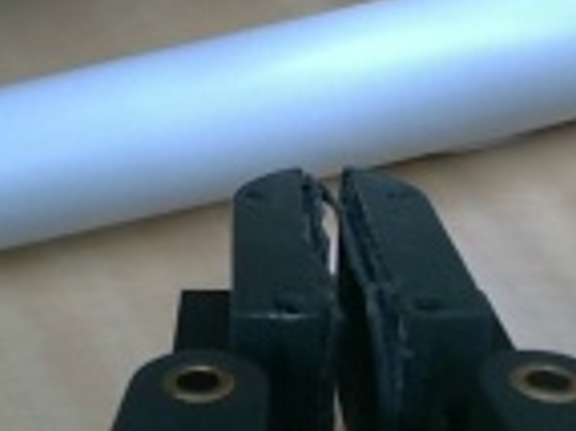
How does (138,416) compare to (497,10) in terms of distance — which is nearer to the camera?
(138,416)

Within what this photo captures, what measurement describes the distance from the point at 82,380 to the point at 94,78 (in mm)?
46

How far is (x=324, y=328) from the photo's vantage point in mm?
74

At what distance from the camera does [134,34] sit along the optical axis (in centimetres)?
16.3

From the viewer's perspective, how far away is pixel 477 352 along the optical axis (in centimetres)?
7.4

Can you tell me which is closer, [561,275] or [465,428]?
[465,428]

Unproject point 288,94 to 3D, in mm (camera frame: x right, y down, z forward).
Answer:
(0, -18, 130)

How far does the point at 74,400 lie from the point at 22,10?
0.081 meters

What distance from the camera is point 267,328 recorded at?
7.4 cm

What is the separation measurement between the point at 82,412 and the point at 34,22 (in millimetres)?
79

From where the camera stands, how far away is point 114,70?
0.441ft

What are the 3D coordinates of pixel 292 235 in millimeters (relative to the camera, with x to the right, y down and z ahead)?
(0, 2, 86)

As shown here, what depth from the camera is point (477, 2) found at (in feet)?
0.432

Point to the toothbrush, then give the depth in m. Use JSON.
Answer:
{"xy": [304, 94], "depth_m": 0.130}

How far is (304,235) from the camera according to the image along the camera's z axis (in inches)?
3.39

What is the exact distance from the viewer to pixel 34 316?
13.9cm
